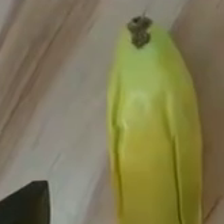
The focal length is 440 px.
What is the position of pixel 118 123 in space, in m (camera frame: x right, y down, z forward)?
(0.002, 0.003, 0.110)

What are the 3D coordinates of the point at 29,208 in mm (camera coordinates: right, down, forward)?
(-16, 19, 86)

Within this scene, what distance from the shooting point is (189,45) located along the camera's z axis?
128mm

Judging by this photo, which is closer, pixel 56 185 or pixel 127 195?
pixel 127 195

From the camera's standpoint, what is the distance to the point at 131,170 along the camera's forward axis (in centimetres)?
10.9

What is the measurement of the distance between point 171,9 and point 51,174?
64 mm

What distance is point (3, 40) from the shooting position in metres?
0.13

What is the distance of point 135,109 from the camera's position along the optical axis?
108 millimetres

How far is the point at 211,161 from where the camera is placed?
140 millimetres

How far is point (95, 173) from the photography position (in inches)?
5.60

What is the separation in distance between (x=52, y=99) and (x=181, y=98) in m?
0.04

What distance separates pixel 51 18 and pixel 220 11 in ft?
0.16

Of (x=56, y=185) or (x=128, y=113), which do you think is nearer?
(x=128, y=113)

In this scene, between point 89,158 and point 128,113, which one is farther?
point 89,158

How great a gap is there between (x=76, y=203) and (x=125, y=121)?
49mm

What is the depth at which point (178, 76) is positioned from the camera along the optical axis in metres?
0.11

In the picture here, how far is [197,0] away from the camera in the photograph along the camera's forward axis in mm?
124
